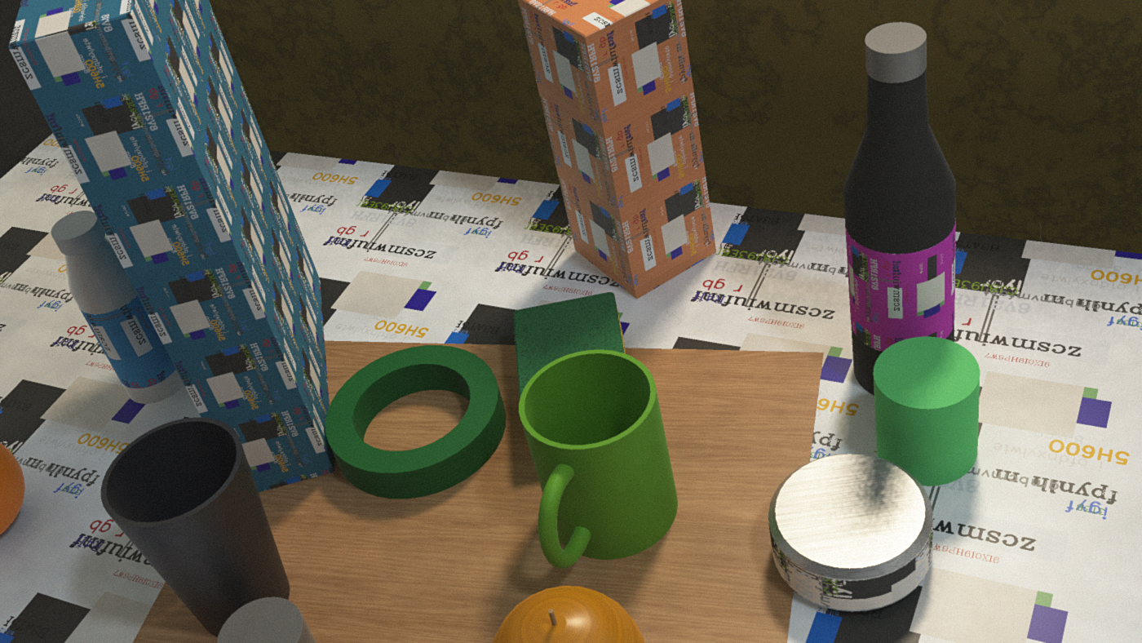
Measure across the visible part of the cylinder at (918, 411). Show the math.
Actual span ≈ 5.4 cm
Edge pixels: (875, 411), (978, 411)
Span in the image = 978 − 875 = 103 px
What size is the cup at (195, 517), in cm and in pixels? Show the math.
Actual span ≈ 10.8 cm
Edge pixels: (149, 431), (242, 605)
Span in the image = √((242 − 149)² + (605 − 431)²) = 197 px
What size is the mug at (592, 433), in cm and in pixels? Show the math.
Actual span ≈ 11.7 cm
Edge pixels: (578, 351), (615, 558)
Span in the image = √((615 − 578)² + (558 − 351)²) = 210 px
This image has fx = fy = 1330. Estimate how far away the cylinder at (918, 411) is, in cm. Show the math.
Depth = focal length × actual span / span in the image = 1330 × 5.4 / 103 = 69.7 cm
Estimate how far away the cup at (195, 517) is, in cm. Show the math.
Depth = focal length × actual span / span in the image = 1330 × 10.8 / 197 = 72.9 cm
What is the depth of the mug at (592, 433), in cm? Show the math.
Depth = focal length × actual span / span in the image = 1330 × 11.7 / 210 = 74.1 cm
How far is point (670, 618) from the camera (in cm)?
71.0
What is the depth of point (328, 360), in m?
0.920
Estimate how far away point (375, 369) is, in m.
0.867
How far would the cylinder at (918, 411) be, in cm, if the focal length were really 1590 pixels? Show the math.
Depth = focal length × actual span / span in the image = 1590 × 5.4 / 103 = 83.4 cm
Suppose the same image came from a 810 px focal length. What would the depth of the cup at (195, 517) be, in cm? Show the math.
Depth = focal length × actual span / span in the image = 810 × 10.8 / 197 = 44.4 cm
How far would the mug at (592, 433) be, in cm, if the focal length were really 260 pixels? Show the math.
Depth = focal length × actual span / span in the image = 260 × 11.7 / 210 = 14.5 cm
